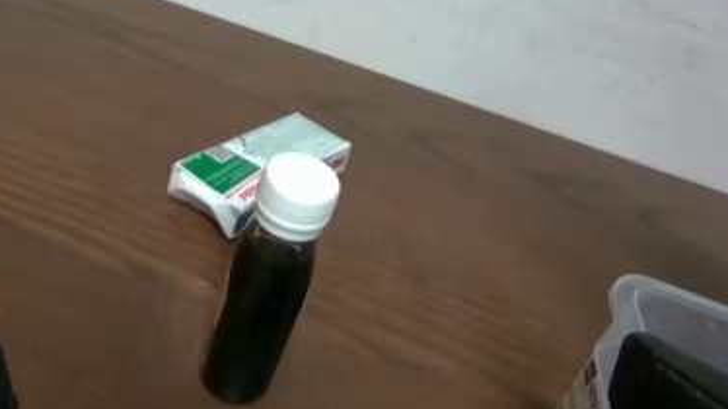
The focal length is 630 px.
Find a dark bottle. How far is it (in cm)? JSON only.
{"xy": [298, 189], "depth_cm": 23.0}
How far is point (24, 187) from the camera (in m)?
0.353
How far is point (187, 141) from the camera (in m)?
0.437
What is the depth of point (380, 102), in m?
0.569
